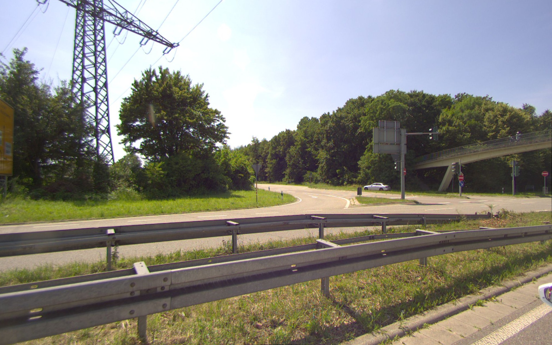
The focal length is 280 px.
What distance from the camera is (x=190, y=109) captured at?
25.6 meters

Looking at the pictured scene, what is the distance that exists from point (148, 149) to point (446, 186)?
46.4m

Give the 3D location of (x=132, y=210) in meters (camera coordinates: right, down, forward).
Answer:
(-7.31, 1.72, 14.23)

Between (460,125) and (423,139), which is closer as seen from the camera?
(460,125)

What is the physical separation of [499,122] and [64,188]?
63.0m

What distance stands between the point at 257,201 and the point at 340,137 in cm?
5001

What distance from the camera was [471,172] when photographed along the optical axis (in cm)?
4715

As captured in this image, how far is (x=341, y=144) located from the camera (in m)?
64.4

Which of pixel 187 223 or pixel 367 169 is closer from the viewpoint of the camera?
pixel 187 223

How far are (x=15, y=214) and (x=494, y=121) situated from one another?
65034 mm

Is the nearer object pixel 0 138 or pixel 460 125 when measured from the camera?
pixel 0 138

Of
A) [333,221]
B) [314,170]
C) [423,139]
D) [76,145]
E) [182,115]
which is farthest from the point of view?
[314,170]

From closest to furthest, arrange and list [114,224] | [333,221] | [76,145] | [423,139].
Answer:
[333,221]
[114,224]
[76,145]
[423,139]

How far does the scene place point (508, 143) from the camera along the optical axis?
1414 inches

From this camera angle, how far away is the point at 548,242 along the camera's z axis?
19.8 feet

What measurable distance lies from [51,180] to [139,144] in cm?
1327

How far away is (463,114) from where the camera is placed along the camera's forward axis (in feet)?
178

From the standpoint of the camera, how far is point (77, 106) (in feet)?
65.7

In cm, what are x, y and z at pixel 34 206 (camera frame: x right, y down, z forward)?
(-1127, 141, 1310)

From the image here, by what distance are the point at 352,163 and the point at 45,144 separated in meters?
60.2

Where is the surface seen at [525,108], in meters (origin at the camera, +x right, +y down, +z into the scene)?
(53.28, -13.66, 60.88)

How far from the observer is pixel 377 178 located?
54.9m

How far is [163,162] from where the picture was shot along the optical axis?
2233 cm
